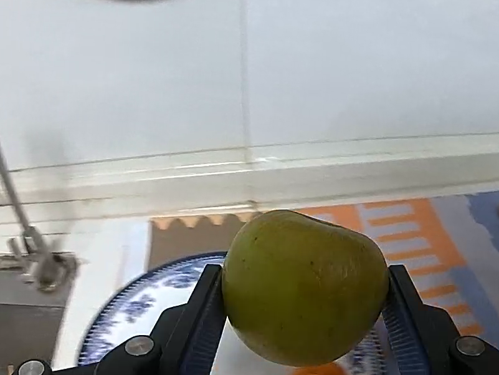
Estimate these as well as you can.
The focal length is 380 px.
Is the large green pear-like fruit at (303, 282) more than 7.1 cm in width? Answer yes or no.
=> no
